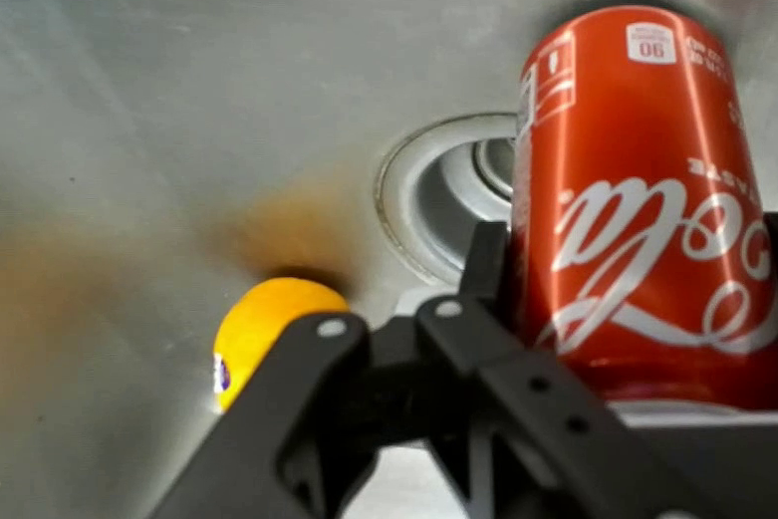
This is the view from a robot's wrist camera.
How wide must the gripper open to fit around the red can? Reply in plain English. 5.1 cm
depth check: the round metal drain at column 432, row 227 vs the red can, which is farther
Reply in plain English. The round metal drain is further.
